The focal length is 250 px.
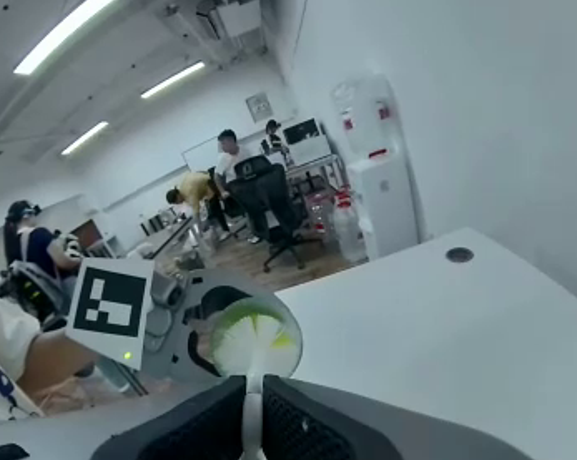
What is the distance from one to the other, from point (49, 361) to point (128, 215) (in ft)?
20.193

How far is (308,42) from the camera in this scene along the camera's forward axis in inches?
85.60

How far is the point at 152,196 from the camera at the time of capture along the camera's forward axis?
17.128 feet

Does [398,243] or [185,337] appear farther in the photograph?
[398,243]

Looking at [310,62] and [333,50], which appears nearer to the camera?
[333,50]

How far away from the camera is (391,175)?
4.432ft

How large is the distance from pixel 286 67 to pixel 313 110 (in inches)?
44.53

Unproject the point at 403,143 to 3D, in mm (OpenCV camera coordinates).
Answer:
(632, -477, 1326)

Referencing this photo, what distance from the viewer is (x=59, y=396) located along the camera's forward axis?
150.5 cm

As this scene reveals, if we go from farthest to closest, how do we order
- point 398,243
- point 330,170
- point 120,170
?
1. point 120,170
2. point 330,170
3. point 398,243

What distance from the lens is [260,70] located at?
4.758 m

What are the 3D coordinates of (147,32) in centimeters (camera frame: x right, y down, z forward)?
(-194.9, -299.0, 285.9)

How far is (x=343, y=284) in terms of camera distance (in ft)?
2.071

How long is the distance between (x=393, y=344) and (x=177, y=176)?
5654 millimetres

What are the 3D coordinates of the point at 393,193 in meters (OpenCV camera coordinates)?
(0.588, -0.209, 1.388)

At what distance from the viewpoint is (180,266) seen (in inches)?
115.34

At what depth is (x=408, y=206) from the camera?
1.418m

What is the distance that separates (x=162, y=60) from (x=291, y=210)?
3990 mm

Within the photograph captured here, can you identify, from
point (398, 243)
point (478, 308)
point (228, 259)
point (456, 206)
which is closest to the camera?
point (478, 308)

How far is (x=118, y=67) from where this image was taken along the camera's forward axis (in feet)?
10.746

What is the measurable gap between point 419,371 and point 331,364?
153 millimetres

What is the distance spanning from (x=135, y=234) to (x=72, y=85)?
11.812ft

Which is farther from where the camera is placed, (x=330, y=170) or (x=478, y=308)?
(x=330, y=170)
